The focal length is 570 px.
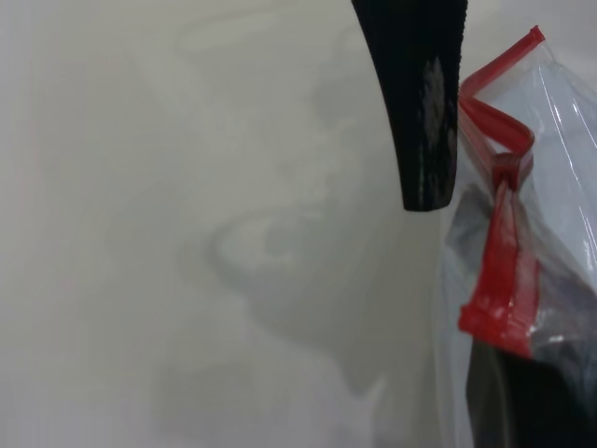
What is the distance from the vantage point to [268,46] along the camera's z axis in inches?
14.57

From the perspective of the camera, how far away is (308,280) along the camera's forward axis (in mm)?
262

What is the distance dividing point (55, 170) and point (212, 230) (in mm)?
98

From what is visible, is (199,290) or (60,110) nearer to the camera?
(199,290)

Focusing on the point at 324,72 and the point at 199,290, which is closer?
the point at 199,290

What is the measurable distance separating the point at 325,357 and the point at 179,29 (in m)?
0.26

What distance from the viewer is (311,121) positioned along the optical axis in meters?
0.33

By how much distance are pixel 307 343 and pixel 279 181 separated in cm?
9.5

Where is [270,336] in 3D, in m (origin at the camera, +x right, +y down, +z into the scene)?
(-0.015, 0.046, 0.247)

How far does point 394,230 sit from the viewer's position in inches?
10.90

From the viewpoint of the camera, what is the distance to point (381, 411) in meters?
0.22

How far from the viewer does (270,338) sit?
9.68 inches

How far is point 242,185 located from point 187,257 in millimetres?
50

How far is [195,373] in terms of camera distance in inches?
9.41

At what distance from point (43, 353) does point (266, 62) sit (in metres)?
0.21

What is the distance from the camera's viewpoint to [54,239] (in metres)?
0.28

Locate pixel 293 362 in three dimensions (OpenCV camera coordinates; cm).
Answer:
(-0.5, 5.5, 23.8)

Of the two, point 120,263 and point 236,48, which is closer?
point 120,263

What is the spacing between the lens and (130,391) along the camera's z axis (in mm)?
236

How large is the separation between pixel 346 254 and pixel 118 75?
0.635ft

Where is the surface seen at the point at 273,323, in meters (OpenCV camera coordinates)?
(-0.014, 0.041, 0.250)
